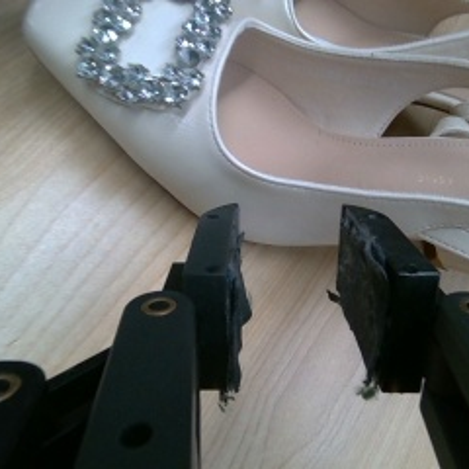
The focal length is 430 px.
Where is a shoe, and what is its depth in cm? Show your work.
Position in the image: (270, 143)
Opposite edges: (321, 242), (358, 56)
Size in pixels = sqrt((358 - 321)**2 + (242 - 56)**2) = 190 px
Real size ~ 7.2 cm
Depth = focal length * real size / size in pixels = 430 * 7.2 / 190 = 16.3 cm
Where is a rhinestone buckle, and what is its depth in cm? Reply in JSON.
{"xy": [127, 83], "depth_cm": 13.5}
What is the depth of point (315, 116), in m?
0.18
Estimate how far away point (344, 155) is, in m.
0.17
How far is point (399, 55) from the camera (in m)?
0.16
